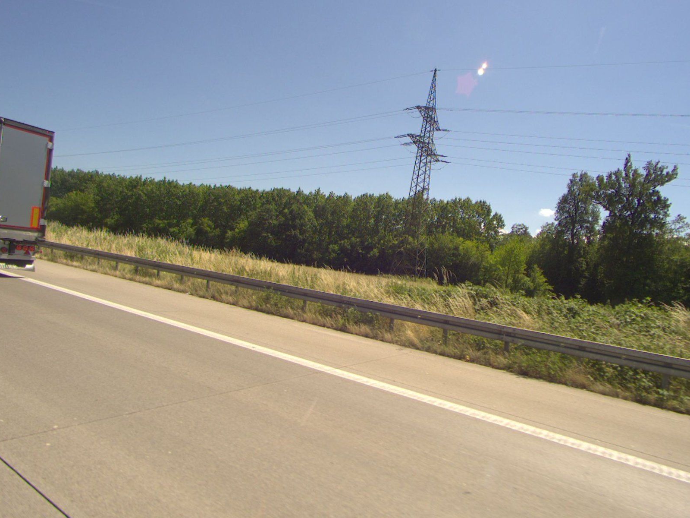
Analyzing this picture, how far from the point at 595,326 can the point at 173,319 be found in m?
8.97

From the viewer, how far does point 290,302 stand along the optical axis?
37.6 ft

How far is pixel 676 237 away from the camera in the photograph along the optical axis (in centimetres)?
6937

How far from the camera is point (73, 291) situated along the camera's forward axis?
1073cm

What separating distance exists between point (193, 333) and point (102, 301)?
3.64 meters

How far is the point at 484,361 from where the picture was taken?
802 cm

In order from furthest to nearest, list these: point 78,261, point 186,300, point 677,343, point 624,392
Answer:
point 78,261 > point 186,300 > point 677,343 > point 624,392

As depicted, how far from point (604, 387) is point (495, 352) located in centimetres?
194

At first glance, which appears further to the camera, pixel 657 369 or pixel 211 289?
pixel 211 289

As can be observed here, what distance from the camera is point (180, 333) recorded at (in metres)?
7.36

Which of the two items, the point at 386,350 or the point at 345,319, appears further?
the point at 345,319

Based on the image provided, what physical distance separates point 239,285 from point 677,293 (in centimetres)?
7505

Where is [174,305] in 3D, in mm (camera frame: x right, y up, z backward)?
(-4076, -1080, -10474)

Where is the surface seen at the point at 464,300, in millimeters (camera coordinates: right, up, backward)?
(3111, -1039, -10899)

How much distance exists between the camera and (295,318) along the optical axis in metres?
10.8

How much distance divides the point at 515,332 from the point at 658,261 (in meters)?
79.2

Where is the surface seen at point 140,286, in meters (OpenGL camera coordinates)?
(-6.23, -0.83, -13.43)

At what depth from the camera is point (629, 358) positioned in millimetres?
7126

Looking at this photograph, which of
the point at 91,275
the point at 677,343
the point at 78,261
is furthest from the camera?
the point at 78,261

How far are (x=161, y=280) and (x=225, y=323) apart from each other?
660cm

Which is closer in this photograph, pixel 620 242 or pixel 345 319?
pixel 345 319

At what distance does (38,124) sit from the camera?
11.2 meters

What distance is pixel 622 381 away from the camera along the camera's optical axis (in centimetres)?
727
